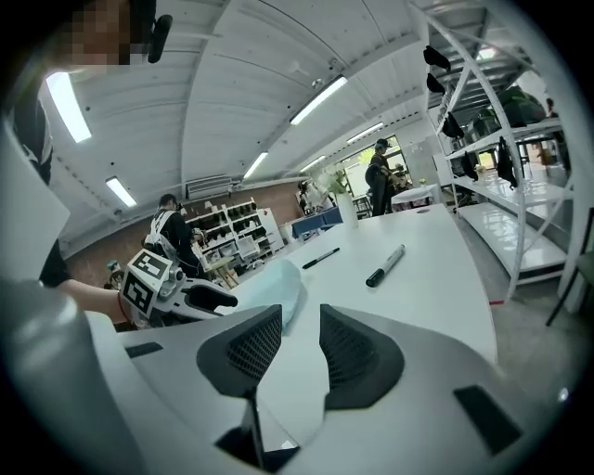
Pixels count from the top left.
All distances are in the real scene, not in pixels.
What is the direct line distance between point <238, 280> and point <357, 281>?
Looks like 339.9 cm.
What's the distance from my viewpoint to point <238, 280>?
Maybe 314.3 cm.
Is the marker at <387, 266> at a shallower depth than the pen at <321, 258>? True or false?
True.
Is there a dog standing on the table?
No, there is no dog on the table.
How far is the pen at <321, 258> away from the marker at <387, 266>?
~21.6 cm
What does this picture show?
A fisheye view from a gripper over a white table with two dark-capped pens or markers and a pale blue item on it, in a workshop-like room with shelves and several people.
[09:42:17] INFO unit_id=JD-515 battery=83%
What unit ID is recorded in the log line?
JD-515
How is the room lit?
It is lit by bright strip lights on the ceiling, with some daylight coming through the windows.
